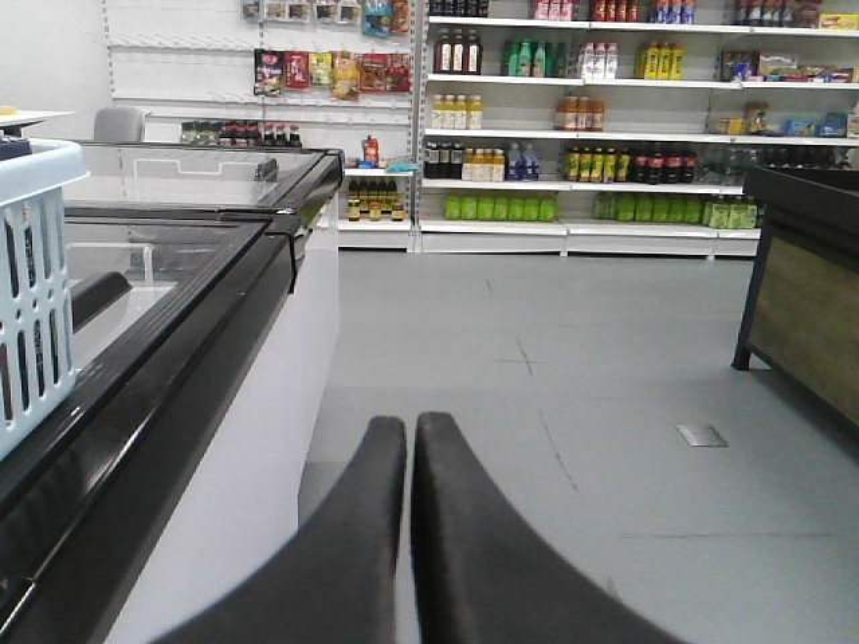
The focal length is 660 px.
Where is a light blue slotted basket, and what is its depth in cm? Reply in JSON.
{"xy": [34, 289], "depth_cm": 35.9}
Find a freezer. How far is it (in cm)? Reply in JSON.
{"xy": [161, 336], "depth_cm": 53.3}
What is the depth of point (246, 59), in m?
4.07
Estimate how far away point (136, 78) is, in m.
4.09
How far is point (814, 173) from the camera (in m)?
2.35
